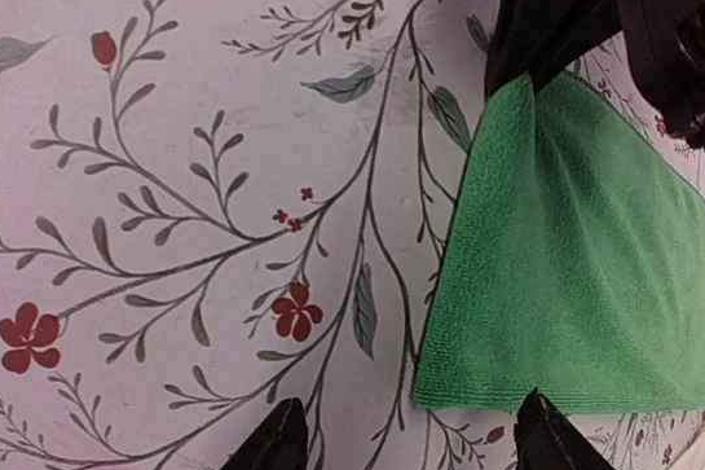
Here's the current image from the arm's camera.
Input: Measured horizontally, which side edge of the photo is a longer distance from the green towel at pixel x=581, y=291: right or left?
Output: left
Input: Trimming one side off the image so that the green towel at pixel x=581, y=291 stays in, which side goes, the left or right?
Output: left
